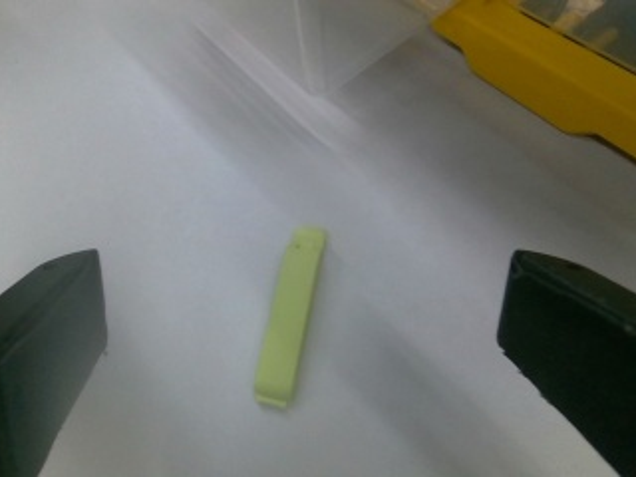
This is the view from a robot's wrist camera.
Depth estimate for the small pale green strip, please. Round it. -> 16 centimetres
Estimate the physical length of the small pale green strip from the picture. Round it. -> 7 centimetres
